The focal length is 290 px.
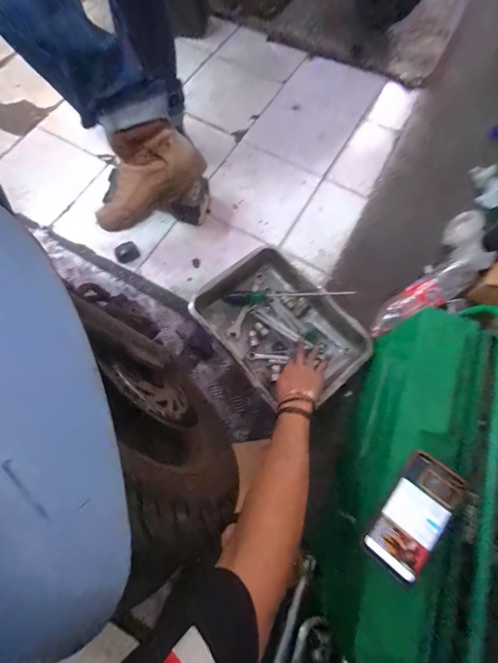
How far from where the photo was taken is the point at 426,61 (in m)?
1.038

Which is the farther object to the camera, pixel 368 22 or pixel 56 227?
pixel 368 22

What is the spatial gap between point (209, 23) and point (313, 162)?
65.5 centimetres

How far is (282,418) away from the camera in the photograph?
47.1 centimetres

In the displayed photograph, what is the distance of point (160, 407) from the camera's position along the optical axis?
409mm

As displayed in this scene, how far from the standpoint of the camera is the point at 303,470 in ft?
1.262

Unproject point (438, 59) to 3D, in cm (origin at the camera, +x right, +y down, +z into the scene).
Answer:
(67.4, -96.6, 102.9)

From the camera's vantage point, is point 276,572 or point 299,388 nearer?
point 276,572

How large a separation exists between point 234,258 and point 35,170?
0.666m

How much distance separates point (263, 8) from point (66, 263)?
122.9cm

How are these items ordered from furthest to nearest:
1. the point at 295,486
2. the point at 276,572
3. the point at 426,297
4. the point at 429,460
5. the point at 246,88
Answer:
1. the point at 246,88
2. the point at 426,297
3. the point at 429,460
4. the point at 295,486
5. the point at 276,572

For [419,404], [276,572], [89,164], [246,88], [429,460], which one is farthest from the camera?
[246,88]

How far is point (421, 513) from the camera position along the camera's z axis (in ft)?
1.372

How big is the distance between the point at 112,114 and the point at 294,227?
1.661ft

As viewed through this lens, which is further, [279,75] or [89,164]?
[279,75]

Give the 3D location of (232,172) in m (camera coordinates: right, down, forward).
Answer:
(-0.051, -0.497, 0.905)

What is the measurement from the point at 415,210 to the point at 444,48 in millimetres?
688

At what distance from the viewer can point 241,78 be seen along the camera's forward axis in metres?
1.085

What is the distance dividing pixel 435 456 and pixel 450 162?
959 millimetres

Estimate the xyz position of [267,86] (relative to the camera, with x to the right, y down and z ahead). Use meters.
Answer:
(0.068, -0.925, 1.094)

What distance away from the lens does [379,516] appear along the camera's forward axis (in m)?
0.425

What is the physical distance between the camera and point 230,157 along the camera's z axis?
922 millimetres

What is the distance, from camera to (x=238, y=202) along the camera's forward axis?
87.0 cm
